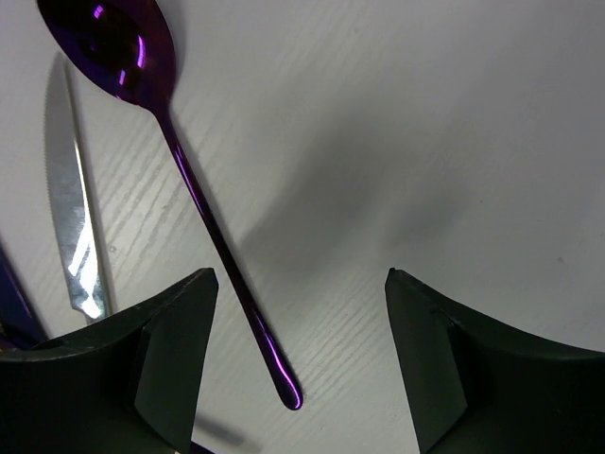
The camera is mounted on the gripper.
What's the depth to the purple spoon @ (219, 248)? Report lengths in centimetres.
Depth: 16.4 cm.
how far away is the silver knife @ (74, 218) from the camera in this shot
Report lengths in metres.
0.164 m, roughly.
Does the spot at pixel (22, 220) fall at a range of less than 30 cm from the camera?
yep
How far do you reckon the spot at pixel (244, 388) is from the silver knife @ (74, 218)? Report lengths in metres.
I get 0.114 m.
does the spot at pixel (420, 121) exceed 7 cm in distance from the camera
yep
